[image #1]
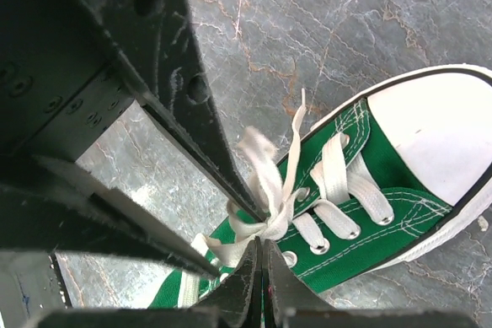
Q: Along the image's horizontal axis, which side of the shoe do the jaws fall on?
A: Left.
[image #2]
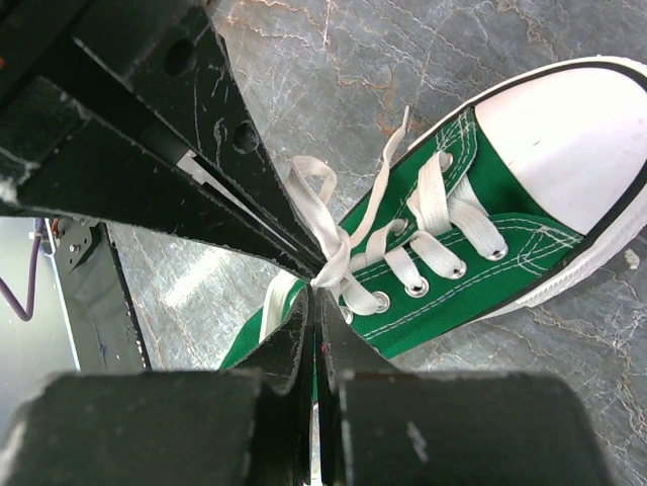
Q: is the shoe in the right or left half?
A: Right.
